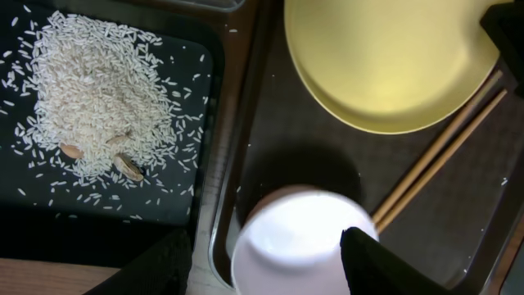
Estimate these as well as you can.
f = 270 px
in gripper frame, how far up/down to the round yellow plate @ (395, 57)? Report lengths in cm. 4.2 up
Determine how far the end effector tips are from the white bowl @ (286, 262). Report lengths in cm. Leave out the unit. 17.6
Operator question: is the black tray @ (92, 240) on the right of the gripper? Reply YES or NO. NO
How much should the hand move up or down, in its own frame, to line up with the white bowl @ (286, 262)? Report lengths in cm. 13.7 down
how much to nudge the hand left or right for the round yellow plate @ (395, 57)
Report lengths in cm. 11.3 right
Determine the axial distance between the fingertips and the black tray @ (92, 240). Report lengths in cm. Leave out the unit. 8.9
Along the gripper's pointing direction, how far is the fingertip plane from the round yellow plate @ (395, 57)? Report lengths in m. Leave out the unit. 0.167
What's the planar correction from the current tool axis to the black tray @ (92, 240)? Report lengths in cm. 14.0 left, 9.0 down
